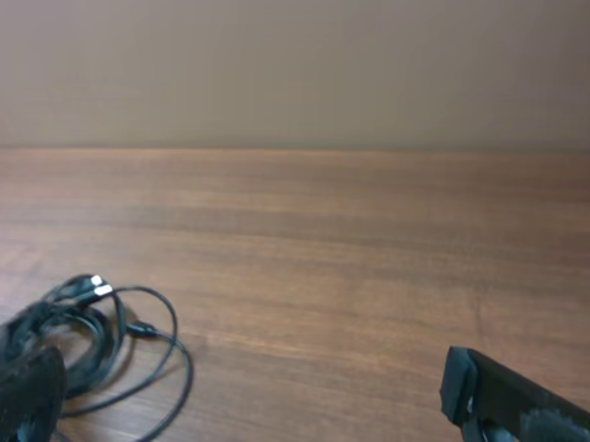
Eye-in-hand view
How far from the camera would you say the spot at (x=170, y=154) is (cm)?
64.9 centimeters
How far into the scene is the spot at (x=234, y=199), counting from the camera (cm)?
51.5 centimeters
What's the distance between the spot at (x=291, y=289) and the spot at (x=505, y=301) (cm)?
18.1 centimeters
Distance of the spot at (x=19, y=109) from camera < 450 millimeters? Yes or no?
No
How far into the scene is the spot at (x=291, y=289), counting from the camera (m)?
0.372 meters
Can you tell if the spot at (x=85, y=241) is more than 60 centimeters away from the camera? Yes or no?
No
